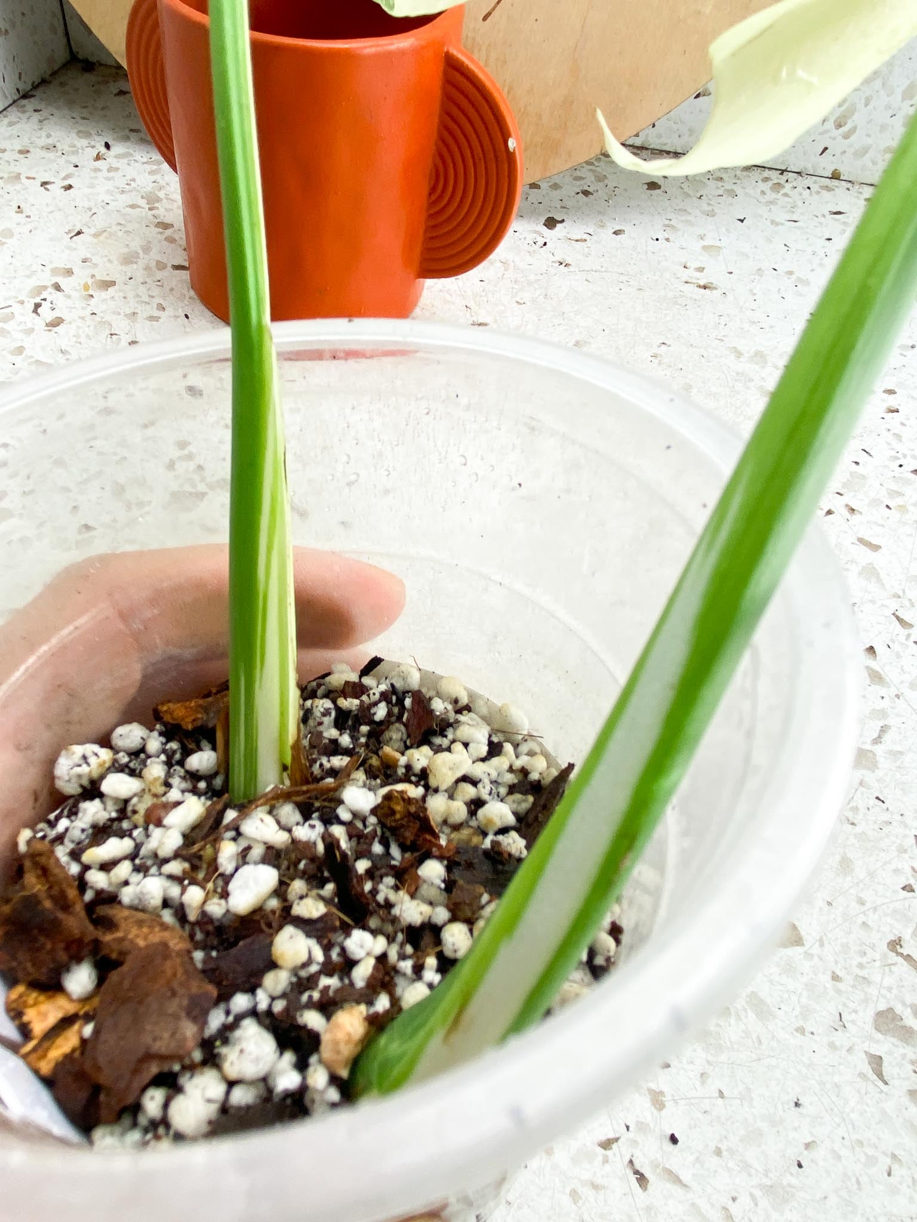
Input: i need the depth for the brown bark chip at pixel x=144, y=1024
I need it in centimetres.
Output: 18.7 centimetres
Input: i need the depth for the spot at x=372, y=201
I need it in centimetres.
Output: 30.5 centimetres
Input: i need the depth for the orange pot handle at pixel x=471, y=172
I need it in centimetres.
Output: 31.3 centimetres
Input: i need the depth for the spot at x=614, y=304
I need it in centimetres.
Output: 38.1 centimetres
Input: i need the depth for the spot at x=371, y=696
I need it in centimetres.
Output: 24.5 centimetres
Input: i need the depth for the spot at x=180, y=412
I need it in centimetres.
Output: 23.2 centimetres
